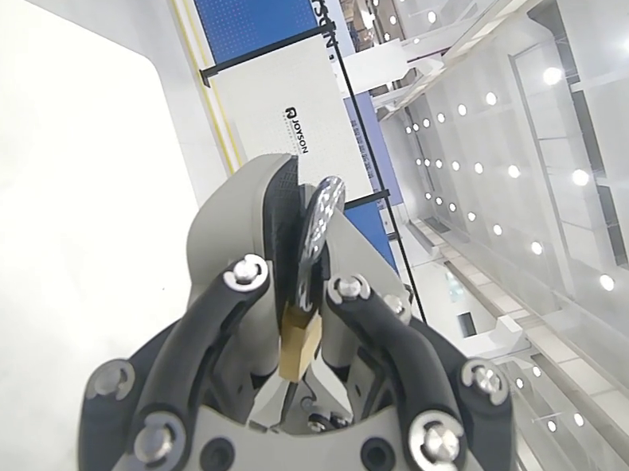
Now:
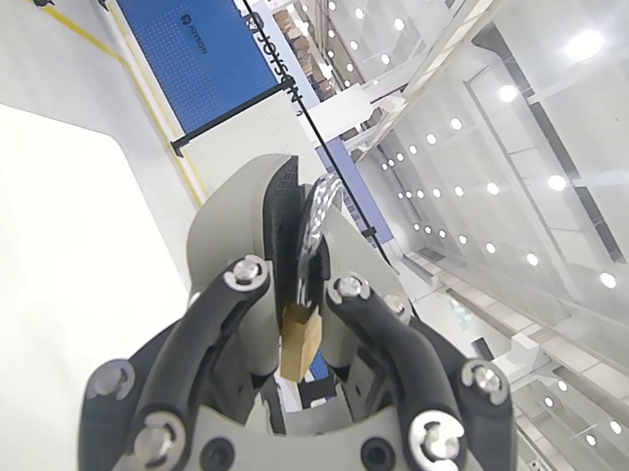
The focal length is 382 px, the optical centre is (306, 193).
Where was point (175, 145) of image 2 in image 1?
[204, 74]
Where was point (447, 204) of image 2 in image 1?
[463, 179]
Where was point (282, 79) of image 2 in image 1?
[321, 21]
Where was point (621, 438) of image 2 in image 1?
[581, 430]
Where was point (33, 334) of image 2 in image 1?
[60, 250]
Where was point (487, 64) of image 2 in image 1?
[538, 40]
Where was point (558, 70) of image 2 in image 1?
[611, 60]
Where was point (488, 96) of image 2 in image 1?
[531, 75]
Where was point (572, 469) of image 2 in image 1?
[527, 448]
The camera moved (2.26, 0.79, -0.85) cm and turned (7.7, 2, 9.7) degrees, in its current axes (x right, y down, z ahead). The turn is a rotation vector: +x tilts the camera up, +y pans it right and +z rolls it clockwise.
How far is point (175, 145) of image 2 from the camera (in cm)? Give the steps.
Match in image 1: (204, 74)
Lens distortion: small
Without the rotation = (204, 74) rotated by (-7.7, -2, -9.7) degrees = (179, 147)
Shift in x = 179 - 175 = 4 px, too small to triangulate
Depth by eye: about 305.8 cm
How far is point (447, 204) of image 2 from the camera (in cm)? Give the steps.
Match in image 1: (463, 179)
Lens distortion: small
Without the rotation = (463, 179) rotated by (-7.7, -2, -9.7) degrees = (447, 205)
Shift in y = 205 - 204 = 1 px, too small to triangulate
Depth by eye: about 676.8 cm
